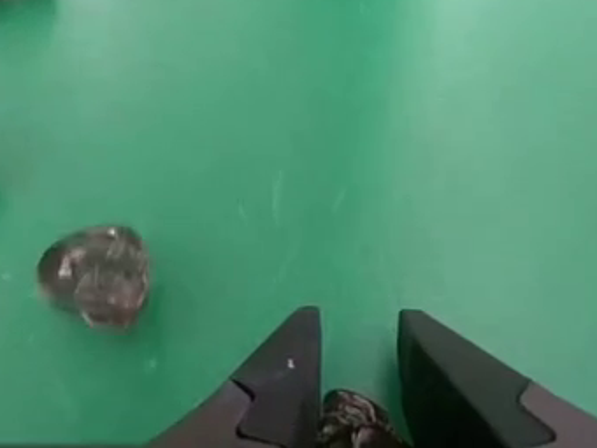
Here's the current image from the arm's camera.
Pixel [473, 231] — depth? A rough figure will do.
Roughly 12 centimetres.
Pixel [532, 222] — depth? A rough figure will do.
Roughly 12 centimetres.
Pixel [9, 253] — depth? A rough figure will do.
Roughly 12 centimetres.
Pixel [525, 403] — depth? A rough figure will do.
Roughly 7 centimetres.
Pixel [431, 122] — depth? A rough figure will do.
Roughly 14 centimetres.
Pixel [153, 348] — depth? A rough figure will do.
Roughly 11 centimetres.
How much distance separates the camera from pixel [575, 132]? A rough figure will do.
Roughly 13 centimetres.
